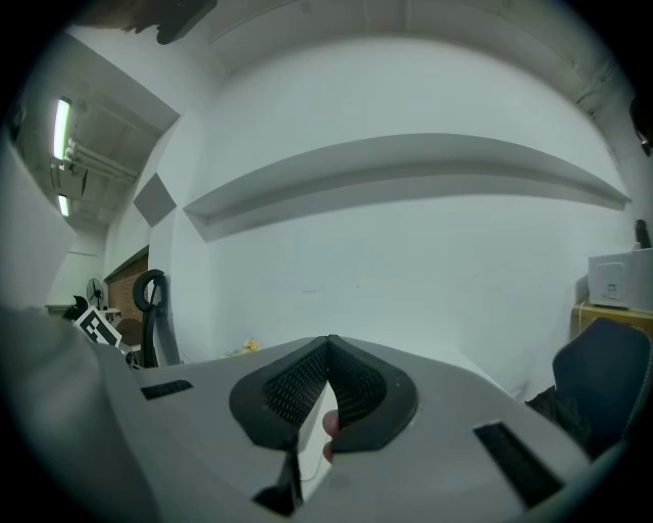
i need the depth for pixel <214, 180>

515mm.

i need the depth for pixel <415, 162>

486mm.

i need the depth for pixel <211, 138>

583mm.

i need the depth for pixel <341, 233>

538mm.

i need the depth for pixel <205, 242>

699mm.

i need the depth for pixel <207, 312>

663mm.

